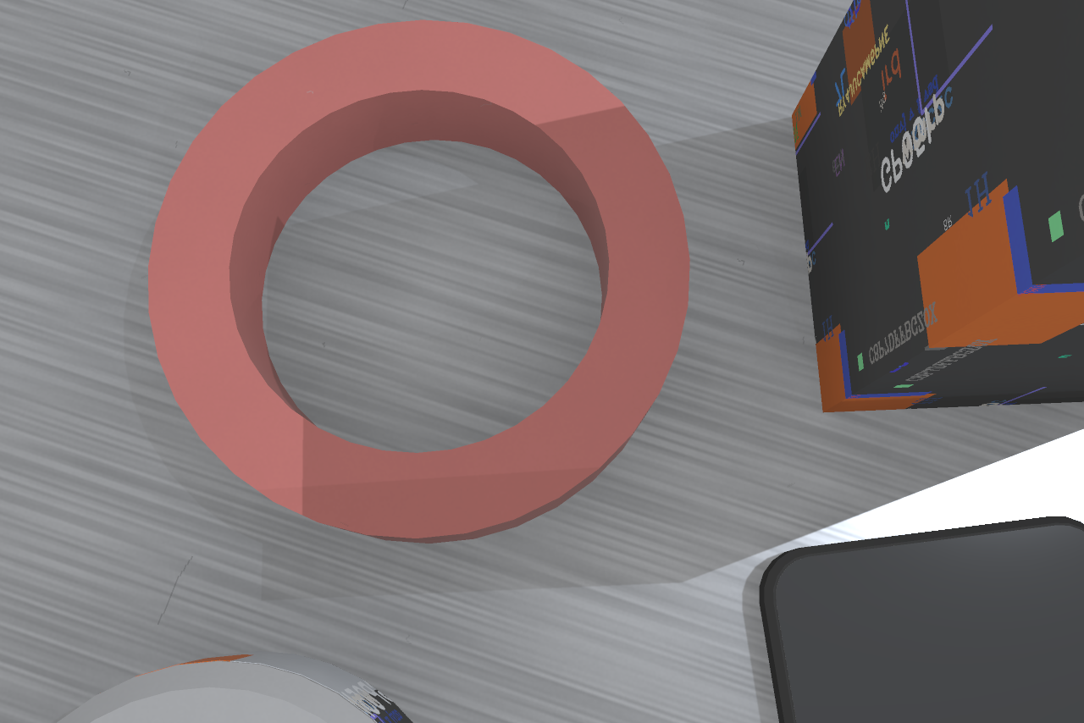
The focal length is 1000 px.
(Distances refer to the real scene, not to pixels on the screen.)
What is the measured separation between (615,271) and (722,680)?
0.087 m

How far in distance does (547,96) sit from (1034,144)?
0.353 ft

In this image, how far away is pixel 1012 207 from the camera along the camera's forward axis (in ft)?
0.422

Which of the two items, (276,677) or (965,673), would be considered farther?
(965,673)

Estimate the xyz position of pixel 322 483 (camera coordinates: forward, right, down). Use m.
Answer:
(0.190, -0.042, 0.023)

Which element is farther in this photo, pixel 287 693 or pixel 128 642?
pixel 128 642

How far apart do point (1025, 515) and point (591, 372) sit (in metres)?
0.100

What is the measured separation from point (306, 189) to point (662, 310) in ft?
0.286

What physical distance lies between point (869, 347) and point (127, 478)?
15.5cm

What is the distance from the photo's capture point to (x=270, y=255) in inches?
8.85

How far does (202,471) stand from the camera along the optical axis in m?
0.215

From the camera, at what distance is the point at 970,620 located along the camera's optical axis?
0.200 metres

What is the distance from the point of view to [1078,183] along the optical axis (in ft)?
0.371

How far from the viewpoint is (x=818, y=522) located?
21.2 centimetres

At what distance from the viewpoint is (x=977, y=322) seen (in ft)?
0.466

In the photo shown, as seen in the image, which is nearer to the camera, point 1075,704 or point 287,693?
point 287,693

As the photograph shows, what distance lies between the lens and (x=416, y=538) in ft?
0.621

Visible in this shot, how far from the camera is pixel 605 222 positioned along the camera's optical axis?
202 mm

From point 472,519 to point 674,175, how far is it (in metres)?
0.094

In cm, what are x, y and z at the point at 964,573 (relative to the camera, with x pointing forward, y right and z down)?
(20.2, 8.6, 4.3)

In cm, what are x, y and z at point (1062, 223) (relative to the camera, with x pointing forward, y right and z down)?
(11.7, 6.1, -1.6)
